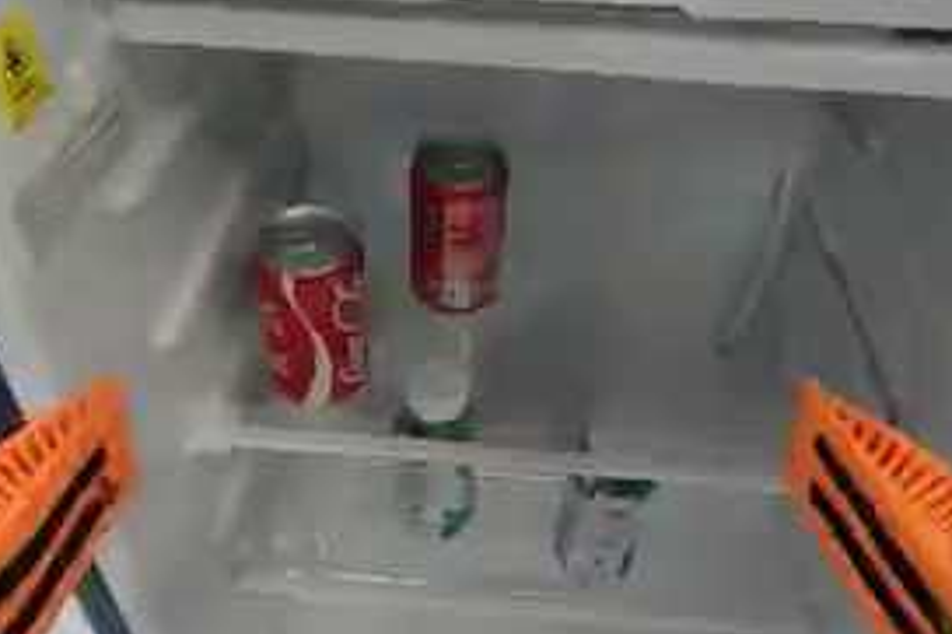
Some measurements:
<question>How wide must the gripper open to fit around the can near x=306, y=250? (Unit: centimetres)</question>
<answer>approximately 5.2 cm</answer>
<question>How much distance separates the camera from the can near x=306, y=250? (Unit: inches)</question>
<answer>approximately 16.8 in</answer>
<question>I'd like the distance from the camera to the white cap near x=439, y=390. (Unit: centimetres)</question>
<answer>approximately 52.9 cm</answer>
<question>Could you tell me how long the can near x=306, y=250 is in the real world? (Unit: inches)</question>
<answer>approximately 4.3 in</answer>
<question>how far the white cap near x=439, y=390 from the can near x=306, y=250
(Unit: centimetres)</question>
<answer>approximately 15.2 cm</answer>
